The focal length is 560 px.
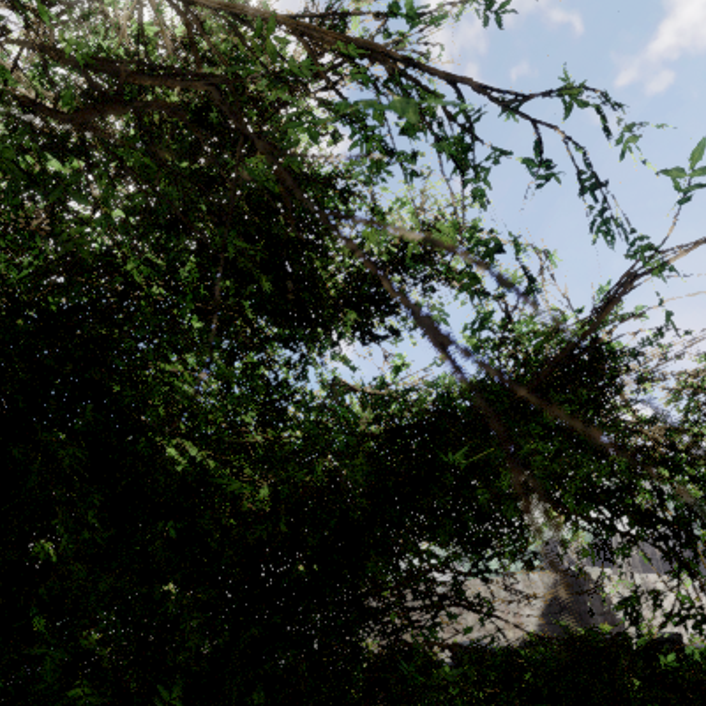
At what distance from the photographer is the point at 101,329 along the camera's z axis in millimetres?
2420

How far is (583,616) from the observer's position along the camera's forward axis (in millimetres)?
25830

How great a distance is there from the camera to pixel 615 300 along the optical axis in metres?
2.47

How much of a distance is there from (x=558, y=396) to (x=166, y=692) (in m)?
1.79

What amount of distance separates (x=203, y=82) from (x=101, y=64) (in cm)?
37

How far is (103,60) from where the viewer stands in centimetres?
121

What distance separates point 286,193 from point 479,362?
1.14ft

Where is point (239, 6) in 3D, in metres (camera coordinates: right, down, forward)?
(-0.29, -0.86, 1.49)

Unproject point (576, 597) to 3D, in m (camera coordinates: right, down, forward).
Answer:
(10.56, 11.72, 26.54)

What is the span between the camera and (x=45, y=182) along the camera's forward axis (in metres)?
1.21

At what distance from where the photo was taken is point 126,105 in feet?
3.45

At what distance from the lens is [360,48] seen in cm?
154

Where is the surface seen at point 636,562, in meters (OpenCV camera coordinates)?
(23.69, 17.77, 47.47)

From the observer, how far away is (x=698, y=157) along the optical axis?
7.24ft

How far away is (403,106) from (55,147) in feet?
3.36

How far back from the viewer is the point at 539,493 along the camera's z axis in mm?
288
